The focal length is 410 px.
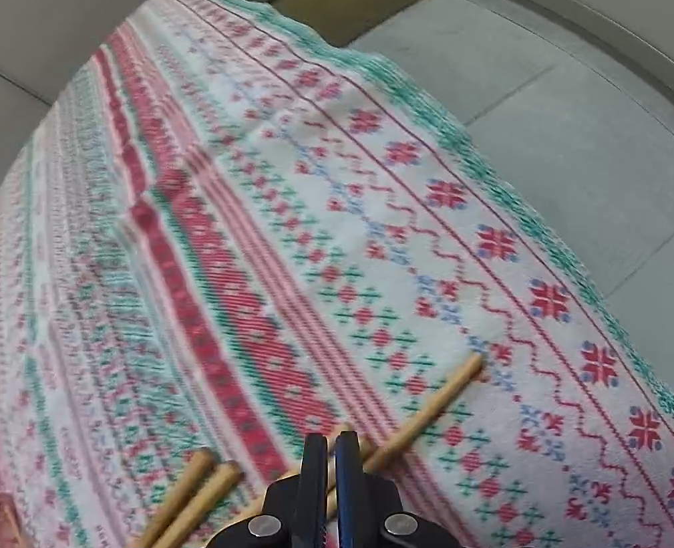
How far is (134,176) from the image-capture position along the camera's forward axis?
267mm

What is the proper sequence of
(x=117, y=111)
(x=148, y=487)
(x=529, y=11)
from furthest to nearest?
(x=529, y=11), (x=117, y=111), (x=148, y=487)

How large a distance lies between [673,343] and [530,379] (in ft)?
1.256

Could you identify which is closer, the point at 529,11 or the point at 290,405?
the point at 290,405

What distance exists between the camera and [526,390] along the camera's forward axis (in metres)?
0.125

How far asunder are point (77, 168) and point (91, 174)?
1.57 inches

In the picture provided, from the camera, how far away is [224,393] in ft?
0.567

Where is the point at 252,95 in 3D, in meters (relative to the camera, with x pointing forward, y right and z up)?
(0.227, -0.049, 0.108)

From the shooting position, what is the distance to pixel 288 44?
24.0cm

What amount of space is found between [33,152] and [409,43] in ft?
2.021

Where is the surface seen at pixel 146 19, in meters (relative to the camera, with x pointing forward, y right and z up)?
(0.392, -0.224, 0.319)

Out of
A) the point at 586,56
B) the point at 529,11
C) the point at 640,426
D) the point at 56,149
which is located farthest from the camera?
the point at 529,11

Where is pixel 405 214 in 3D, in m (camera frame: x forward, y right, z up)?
(0.162, 0.027, 0.024)

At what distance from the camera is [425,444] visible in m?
0.133

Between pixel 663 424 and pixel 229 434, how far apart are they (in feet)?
0.578

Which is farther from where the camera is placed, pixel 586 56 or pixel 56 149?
pixel 586 56

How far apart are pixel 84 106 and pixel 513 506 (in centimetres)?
51.5

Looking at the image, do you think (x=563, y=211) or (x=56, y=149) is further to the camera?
(x=563, y=211)

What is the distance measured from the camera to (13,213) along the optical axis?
0.391 metres

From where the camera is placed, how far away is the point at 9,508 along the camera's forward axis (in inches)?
8.78

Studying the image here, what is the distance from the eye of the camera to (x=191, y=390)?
18.0 centimetres

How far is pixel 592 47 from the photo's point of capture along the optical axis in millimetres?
500

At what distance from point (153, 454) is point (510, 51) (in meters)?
0.701
